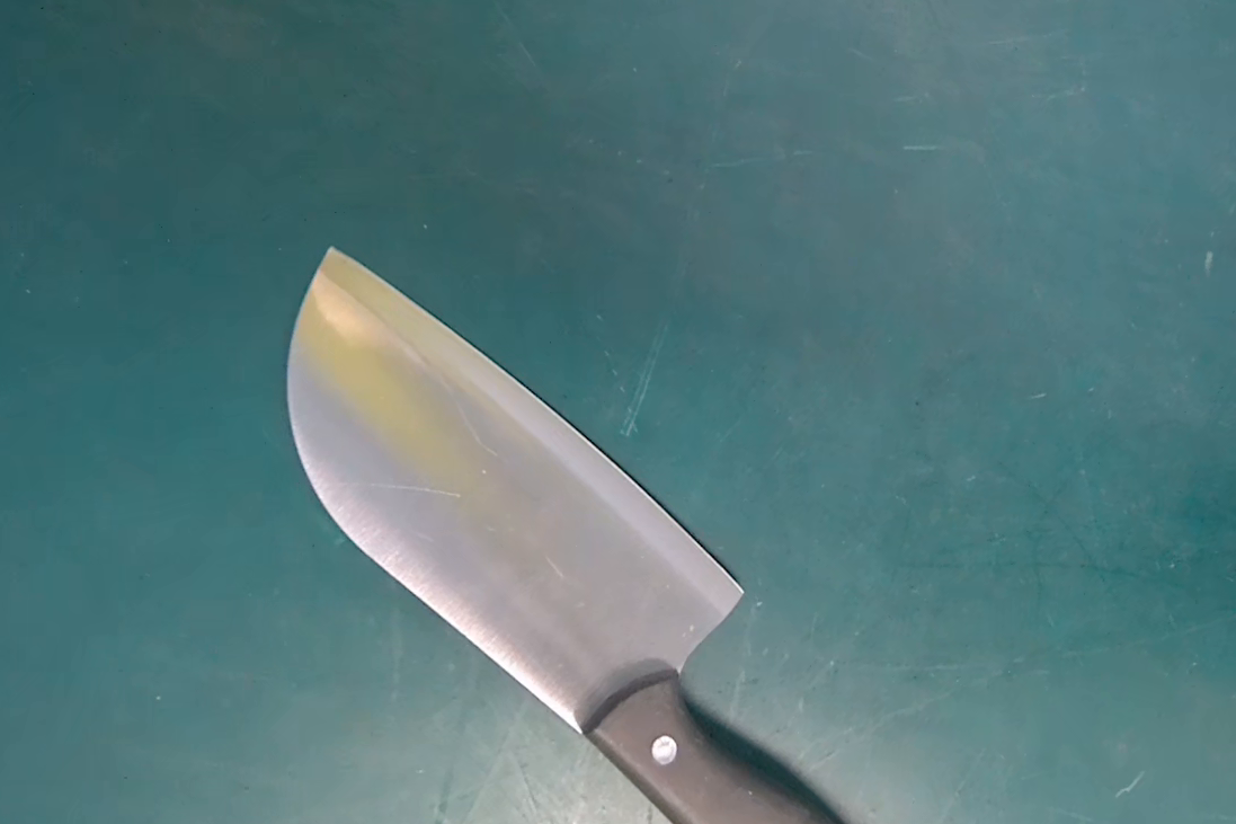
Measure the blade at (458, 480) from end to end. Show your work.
True size: about 14.4 cm
Opposite edges: (292, 339), (679, 668)
Size in the image = sqrt((679 - 292)^2 + (668 - 339)^2) = 508 px
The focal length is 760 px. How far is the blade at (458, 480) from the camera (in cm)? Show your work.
Distance from the camera = focal length * true size / size in the image = 760 * 14.4 / 508 = 21.5 cm
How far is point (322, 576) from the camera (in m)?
0.216
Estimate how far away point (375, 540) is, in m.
0.218
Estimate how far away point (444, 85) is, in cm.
22.2
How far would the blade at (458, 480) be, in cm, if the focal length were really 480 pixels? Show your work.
Distance from the camera = focal length * true size / size in the image = 480 * 14.4 / 508 = 13.6 cm
